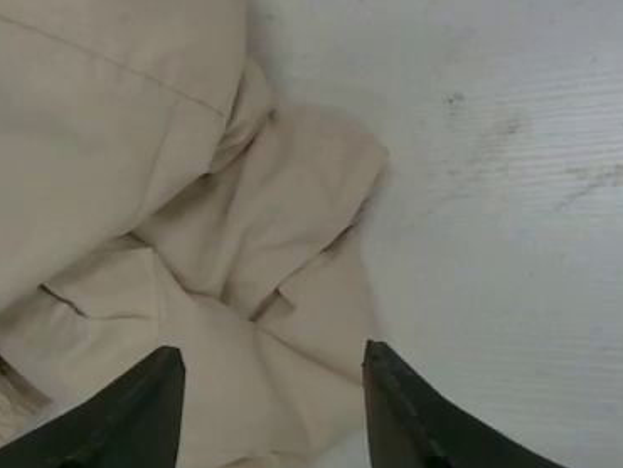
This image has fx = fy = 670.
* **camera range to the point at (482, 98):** 0.342m
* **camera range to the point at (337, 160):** 0.346m
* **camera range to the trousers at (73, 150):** 0.282m
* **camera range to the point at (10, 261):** 0.295m
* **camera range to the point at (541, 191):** 0.329m
